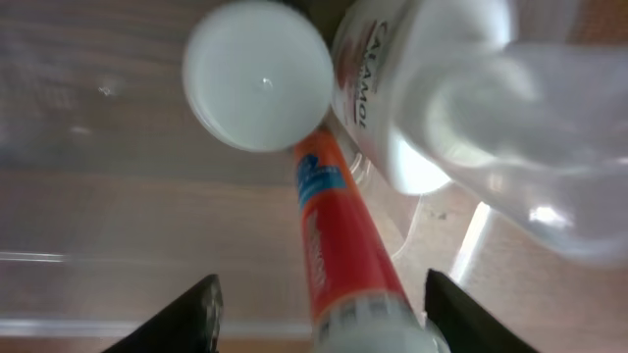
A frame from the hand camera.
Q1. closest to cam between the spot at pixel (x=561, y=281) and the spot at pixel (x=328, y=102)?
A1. spot at pixel (x=328, y=102)

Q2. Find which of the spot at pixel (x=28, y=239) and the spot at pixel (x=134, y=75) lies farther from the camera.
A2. spot at pixel (x=28, y=239)

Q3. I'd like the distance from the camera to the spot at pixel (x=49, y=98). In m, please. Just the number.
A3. 0.169

